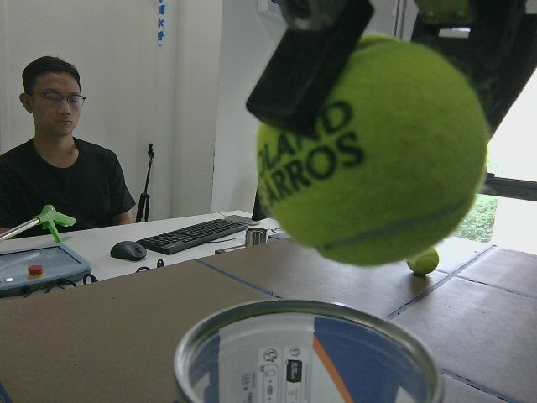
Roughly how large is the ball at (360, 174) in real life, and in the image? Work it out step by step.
True size ≈ 7.5 cm
Opposite edges: (289, 234), (468, 84)
Apparent size = √((468 − 289)² + (234 − 84)²) = 234 px
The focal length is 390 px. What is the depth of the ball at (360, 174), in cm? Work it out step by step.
Depth = focal length × true size / apparent size = 390 × 7.5 / 234 = 12.5 cm
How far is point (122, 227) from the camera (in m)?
1.441
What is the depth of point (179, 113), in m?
2.651
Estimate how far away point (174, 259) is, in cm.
112.9
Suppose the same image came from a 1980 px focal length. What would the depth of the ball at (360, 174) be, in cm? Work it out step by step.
Depth = focal length × true size / apparent size = 1980 × 7.5 / 234 = 63.5 cm
